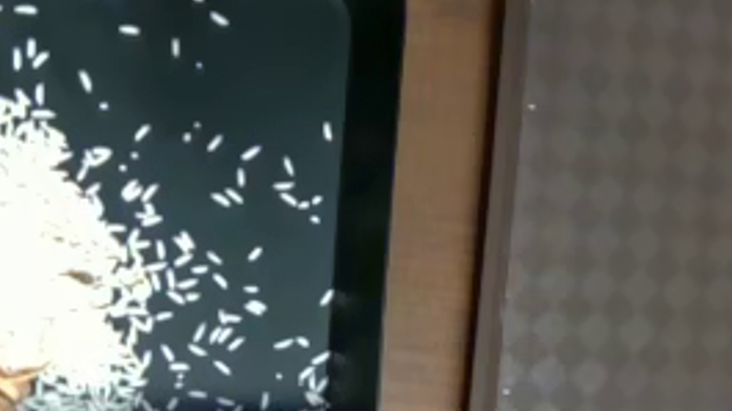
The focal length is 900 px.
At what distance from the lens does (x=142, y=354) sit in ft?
1.002

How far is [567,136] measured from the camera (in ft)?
1.115

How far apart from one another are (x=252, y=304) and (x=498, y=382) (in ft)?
0.313

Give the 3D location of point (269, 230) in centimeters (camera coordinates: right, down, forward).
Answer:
(-3.4, 0.9, 31.5)

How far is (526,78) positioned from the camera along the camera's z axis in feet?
1.104

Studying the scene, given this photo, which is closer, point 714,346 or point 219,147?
point 219,147

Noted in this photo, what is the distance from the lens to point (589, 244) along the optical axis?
34.1 centimetres

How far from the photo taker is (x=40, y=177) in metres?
0.299

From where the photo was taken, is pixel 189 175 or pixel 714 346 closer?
pixel 189 175

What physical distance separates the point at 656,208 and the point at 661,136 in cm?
2.8

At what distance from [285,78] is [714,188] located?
175 mm

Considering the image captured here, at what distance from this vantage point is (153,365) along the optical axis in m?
0.306

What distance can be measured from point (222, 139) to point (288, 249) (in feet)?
0.146

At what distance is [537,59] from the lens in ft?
1.108

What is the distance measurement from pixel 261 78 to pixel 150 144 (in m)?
0.044

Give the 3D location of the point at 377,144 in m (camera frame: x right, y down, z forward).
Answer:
(0.004, -0.021, 0.314)

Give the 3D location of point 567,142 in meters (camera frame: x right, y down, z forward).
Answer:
(0.077, -0.024, 0.340)

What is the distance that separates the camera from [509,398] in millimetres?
333

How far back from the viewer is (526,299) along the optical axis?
335mm

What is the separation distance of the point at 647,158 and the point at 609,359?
3.14 inches

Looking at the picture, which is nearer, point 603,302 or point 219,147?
point 219,147
